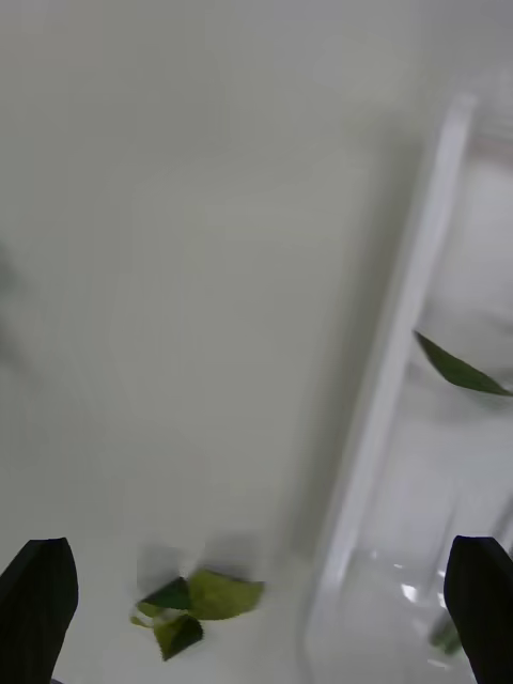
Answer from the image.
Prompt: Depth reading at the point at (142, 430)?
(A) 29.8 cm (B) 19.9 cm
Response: A

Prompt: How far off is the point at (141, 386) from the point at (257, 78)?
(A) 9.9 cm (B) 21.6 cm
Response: B

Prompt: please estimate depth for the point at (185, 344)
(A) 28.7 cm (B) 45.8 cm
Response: A

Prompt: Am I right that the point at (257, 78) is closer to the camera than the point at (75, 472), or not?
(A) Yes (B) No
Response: A

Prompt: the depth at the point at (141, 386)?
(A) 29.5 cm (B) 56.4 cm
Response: A

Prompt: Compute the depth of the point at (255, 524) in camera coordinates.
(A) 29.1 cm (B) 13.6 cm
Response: A

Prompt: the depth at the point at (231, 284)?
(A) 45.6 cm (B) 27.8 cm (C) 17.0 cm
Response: B

